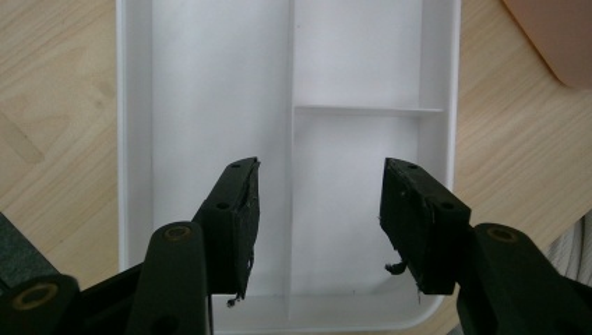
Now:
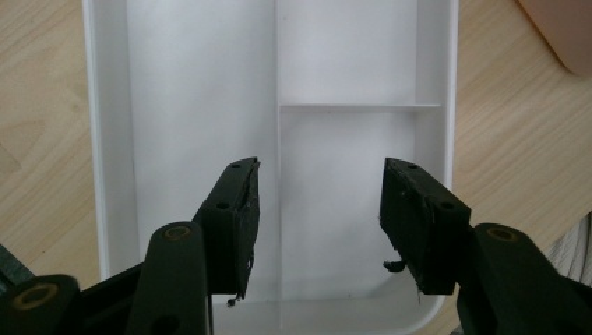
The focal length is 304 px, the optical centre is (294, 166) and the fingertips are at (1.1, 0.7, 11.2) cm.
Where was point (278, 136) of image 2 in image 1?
[292, 135]
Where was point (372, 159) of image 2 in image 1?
[376, 161]
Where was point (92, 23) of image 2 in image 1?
[124, 24]
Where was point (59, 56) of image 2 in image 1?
[86, 56]
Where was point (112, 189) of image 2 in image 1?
[133, 180]
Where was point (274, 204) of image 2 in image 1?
[284, 202]
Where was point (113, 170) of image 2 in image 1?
[135, 163]
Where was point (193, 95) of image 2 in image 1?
[210, 95]
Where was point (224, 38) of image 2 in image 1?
[242, 42]
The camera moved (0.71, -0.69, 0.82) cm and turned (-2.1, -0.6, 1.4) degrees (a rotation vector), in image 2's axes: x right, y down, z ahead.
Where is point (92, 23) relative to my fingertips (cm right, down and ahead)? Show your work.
Same point in image 1: (124, 24)
Lens distortion: small
With the camera's turn undone = (124, 24) rotated by (2.1, 0.6, -1.4) degrees = (122, 15)
Shift in x = 122 - 92 = 30 px
Pixels from centre = 122 - 294 = -172 px
Depth = (focal length * move right - pixels from centre * move ahead) / shift = (304 * 0.71 - (-172) * 0.82) / 30 = (215.84 - (-141.04)) / 30 = 356.88 / 30 = 11.9 cm
Right of the camera = (x - centre x) * depth / focal length = (92 - 294) * 11.9 / 304 = -7.9 cm
Down from the camera = (y - centre y) * depth / focal length = (23 - 166) * 11.9 / 304 = -5.6 cm
Offset = (right, down, depth) - fingertips = (-7.9, -5.6, 11.9) - (1.1, 0.7, 11.2) = (-9.0, -6.3, 0.7) cm
If I closed now, would that point be between the fingertips? no
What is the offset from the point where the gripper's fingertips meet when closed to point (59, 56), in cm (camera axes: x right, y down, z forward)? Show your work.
Same point in image 1: (86, 56)
Lens distortion: small
With the camera's turn undone = (86, 56) rotated by (2.1, 0.6, -1.4) degrees = (85, 49)
Shift in x = 85 - 59 = 26 px
Pixels from centre = 85 - 294 = -209 px
Depth = (focal length * move right - pixels from centre * move ahead) / shift = (304 * 0.71 - (-209) * 0.82) / 26 = (215.84 - (-171.38)) / 26 = 387.22 / 26 = 14.9 cm
Right of the camera ≈ -11.7 cm
Down from the camera ≈ -5.5 cm
Offset = (right, down, depth) - fingertips = (-11.7, -5.5, 14.9) - (1.1, 0.7, 11.2) = (-12.8, -6.2, 3.7) cm
If I closed now, would that point be between the fingertips? no
